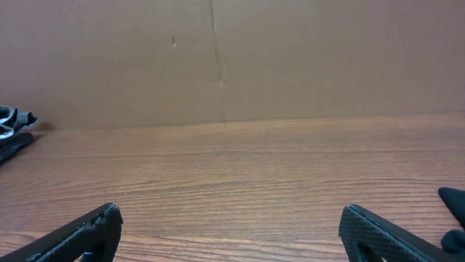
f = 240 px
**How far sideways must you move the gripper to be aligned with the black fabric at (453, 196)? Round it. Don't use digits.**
Right: thirty centimetres.

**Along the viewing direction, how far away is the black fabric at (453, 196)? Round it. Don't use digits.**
Thirty-one centimetres.

